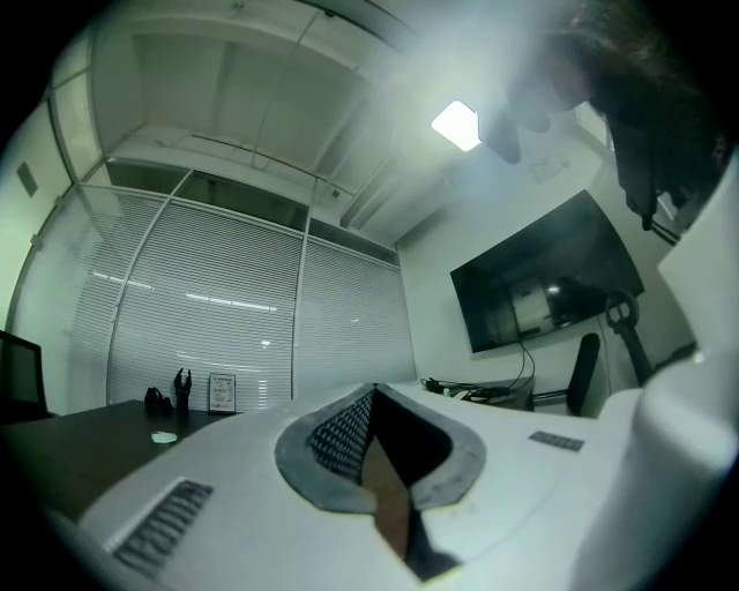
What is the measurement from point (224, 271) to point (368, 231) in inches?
64.25

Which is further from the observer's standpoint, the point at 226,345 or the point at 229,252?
the point at 229,252

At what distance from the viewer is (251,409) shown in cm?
86.0

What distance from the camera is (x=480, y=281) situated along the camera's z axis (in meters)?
1.256

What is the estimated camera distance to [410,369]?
1810 millimetres

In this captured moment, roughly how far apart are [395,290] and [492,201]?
1.504m

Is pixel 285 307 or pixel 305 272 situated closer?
pixel 285 307

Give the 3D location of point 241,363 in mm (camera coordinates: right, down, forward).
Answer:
(-857, 431, 940)

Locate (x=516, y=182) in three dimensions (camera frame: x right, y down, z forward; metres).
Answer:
(1.480, -1.184, 1.302)

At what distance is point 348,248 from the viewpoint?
184.2 centimetres

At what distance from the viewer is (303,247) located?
4.992 feet

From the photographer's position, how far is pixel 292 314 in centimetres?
128.0

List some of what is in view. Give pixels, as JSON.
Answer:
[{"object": "wall screen", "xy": [543, 289]}]

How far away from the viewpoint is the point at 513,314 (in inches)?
40.05

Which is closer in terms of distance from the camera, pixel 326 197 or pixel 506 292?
pixel 506 292

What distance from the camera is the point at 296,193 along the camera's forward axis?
1693 millimetres

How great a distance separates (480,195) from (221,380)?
2.799 m

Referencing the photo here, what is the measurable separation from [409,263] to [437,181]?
106.7 centimetres
